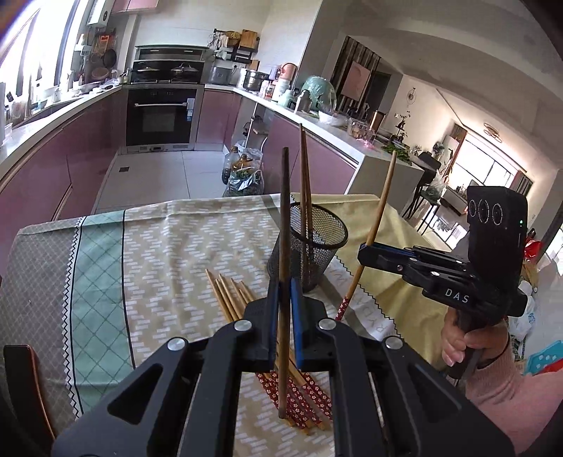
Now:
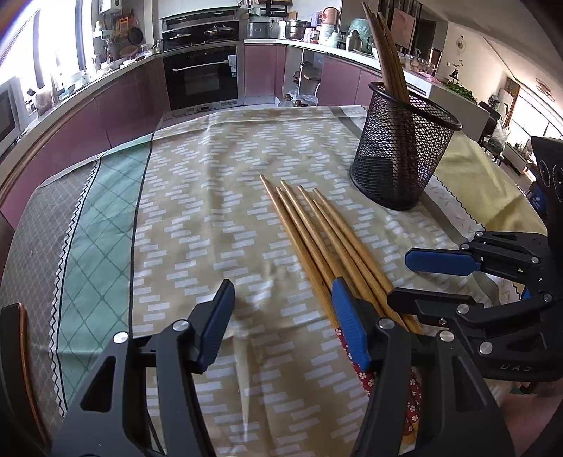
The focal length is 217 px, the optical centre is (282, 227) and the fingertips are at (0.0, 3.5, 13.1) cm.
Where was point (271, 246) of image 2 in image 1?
[213, 320]
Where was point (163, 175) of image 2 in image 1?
[137, 259]
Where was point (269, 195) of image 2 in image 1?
[211, 285]
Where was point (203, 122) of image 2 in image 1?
[163, 209]
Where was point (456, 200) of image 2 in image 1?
[353, 278]
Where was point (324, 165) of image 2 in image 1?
[249, 260]
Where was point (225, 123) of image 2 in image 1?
[180, 214]
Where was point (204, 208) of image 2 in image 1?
[170, 292]
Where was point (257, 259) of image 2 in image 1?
[205, 328]
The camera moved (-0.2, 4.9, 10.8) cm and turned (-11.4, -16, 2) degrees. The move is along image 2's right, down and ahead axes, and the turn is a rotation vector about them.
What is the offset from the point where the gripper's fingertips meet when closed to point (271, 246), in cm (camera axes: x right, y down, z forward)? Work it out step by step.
In image 1: (213, 320)
Lens distortion: too large to triangulate
Depth ≈ 15.2 cm
Right of the camera = (x - centre x) × depth / focal length = (271 - 282) × 15.2 / 217 = -0.8 cm
Down from the camera = (y - centre y) × depth / focal length = (246 - 227) × 15.2 / 217 = 1.3 cm
Offset = (right, down, depth) - fingertips = (-0.8, 1.3, 15.2) - (0.0, 3.5, 13.1) = (-0.8, -2.2, 2.1) cm
Between the fingers? no
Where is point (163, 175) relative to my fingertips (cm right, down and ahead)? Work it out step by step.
In image 1: (137, 259)
Lens distortion: too large to triangulate
Depth ≈ 19.5 cm
Right of the camera ≈ -12.4 cm
Down from the camera ≈ -5.4 cm
Offset = (right, down, depth) - fingertips = (-12.4, -5.4, 19.5) - (0.0, 3.5, 13.1) = (-12.4, -8.9, 6.4) cm
Between the fingers? no
